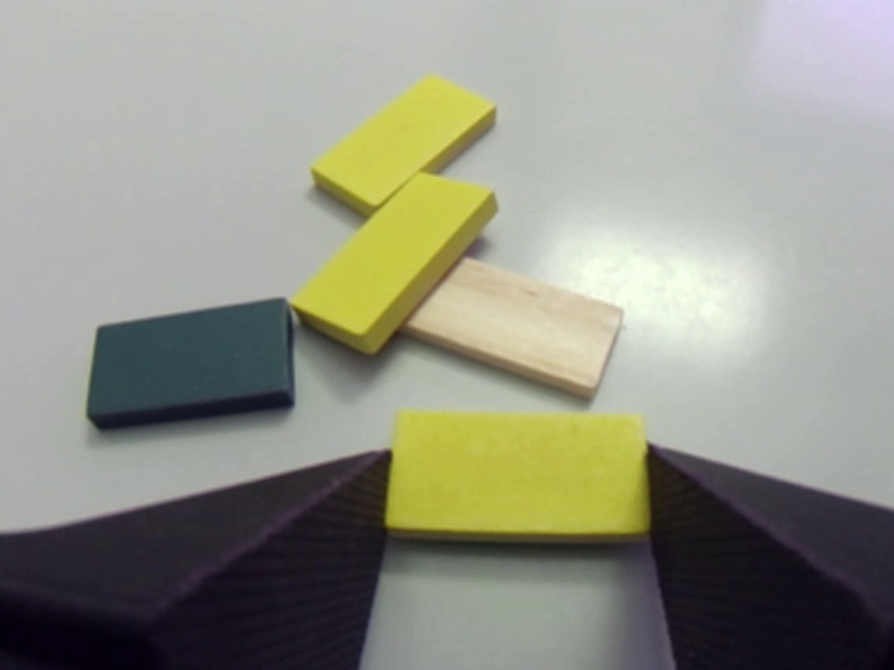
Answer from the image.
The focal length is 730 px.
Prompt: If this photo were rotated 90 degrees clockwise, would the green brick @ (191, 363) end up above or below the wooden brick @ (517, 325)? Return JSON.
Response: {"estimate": "above"}

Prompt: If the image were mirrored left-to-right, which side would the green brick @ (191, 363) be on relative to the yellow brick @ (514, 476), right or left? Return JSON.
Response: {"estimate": "right"}

